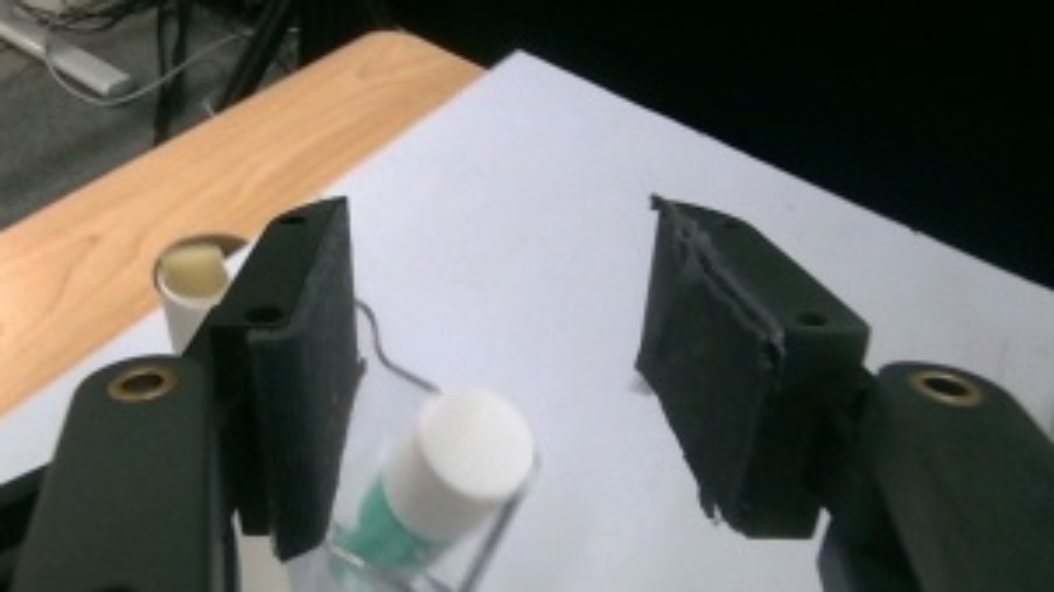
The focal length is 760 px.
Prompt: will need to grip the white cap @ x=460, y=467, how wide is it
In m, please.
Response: The real-world width of the white cap @ x=460, y=467 is close to 0.026m.

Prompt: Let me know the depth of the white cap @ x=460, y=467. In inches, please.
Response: The white cap @ x=460, y=467 has a depth from the camera of 6.6in.

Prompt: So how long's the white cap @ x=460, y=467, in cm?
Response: From one end to the other, the white cap @ x=460, y=467 is roughly 3.8cm.

